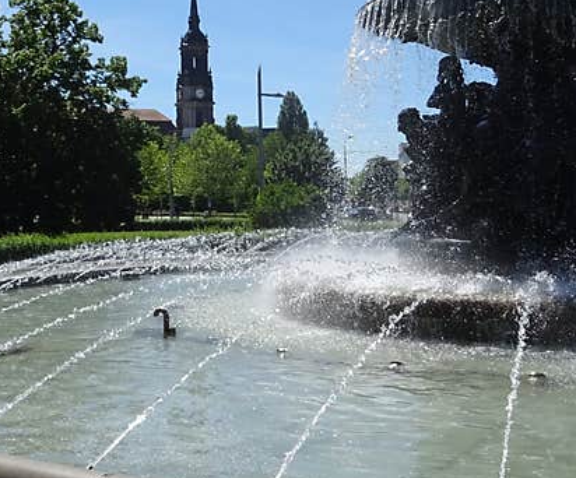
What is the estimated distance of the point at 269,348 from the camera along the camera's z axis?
9637mm

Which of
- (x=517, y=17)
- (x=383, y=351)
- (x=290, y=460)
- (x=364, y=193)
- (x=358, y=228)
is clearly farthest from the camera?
(x=364, y=193)

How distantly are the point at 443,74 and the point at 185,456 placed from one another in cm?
914

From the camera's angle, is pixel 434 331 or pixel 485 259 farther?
pixel 485 259

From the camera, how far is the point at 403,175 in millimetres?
14624

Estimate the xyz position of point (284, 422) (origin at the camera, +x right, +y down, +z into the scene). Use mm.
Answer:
(-30, 1305, 6626)

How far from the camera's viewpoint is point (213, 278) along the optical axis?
18.1 metres

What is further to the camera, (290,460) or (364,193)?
(364,193)

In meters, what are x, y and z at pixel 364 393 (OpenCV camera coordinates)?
(0.61, 1.24, 7.53)

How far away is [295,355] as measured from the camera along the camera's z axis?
921 cm

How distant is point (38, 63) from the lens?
40320 millimetres

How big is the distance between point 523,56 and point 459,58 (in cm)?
136

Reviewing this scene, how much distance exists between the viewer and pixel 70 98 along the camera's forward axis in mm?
41193

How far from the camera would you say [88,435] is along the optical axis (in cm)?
632

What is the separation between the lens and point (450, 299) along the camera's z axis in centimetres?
969

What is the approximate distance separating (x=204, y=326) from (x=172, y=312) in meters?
1.56

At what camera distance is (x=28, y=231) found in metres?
39.8

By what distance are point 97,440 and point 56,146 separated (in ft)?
115

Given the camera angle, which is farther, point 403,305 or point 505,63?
point 505,63

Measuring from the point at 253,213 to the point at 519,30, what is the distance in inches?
1013

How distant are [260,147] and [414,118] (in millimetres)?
28428

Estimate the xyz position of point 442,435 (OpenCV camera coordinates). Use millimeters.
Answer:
(1033, 1311, 6300)

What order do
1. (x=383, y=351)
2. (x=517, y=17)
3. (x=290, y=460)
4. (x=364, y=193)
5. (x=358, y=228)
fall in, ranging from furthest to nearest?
1. (x=364, y=193)
2. (x=358, y=228)
3. (x=517, y=17)
4. (x=383, y=351)
5. (x=290, y=460)
